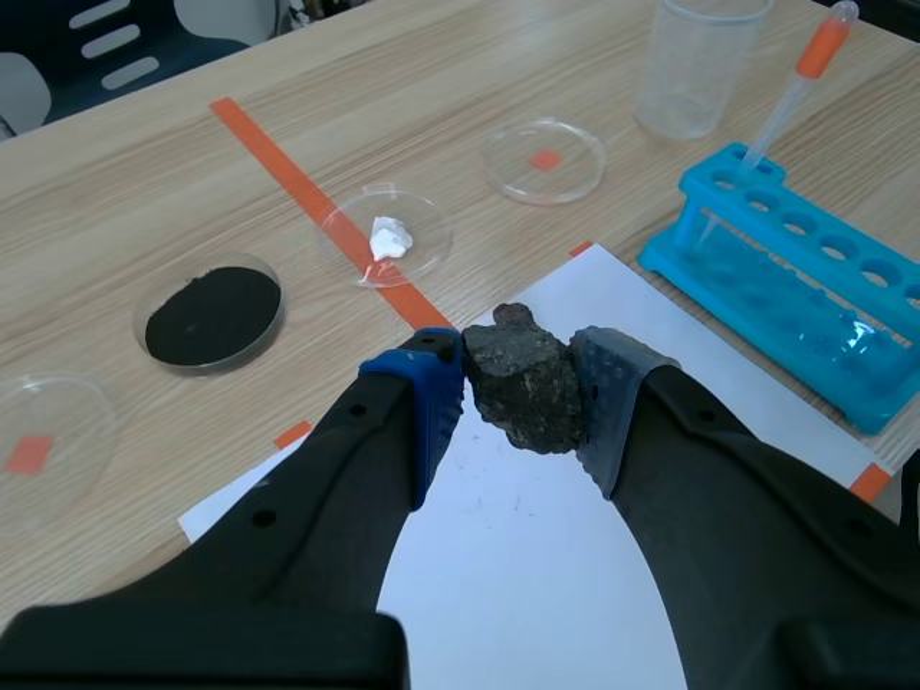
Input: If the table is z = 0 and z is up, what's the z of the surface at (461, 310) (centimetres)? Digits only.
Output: 0.0
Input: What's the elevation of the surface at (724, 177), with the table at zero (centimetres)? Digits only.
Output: 6.9
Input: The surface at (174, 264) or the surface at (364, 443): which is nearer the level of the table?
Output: surface at (174, 264)
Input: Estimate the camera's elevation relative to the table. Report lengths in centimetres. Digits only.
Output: 27.5
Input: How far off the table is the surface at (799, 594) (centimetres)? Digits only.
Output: 19.4
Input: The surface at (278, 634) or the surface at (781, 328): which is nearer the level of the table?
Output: surface at (781, 328)
